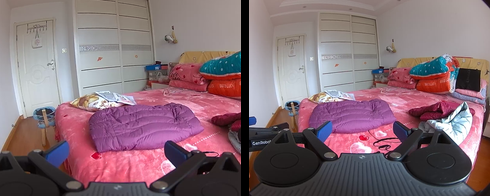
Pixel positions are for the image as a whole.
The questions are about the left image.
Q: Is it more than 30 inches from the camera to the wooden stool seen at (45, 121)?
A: yes
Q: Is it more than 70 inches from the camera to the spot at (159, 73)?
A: yes
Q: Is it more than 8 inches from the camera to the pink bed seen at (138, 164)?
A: yes
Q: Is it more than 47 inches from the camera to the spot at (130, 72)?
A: yes
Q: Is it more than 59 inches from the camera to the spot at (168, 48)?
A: yes
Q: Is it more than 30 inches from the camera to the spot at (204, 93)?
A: yes
